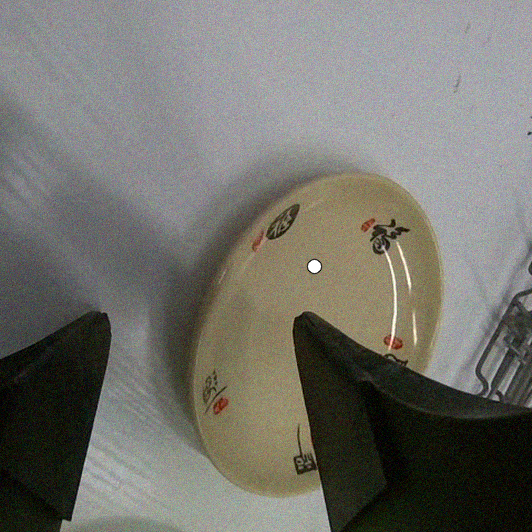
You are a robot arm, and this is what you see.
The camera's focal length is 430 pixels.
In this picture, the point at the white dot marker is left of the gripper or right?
Right.
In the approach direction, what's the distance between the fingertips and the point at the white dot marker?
1.6 inches.
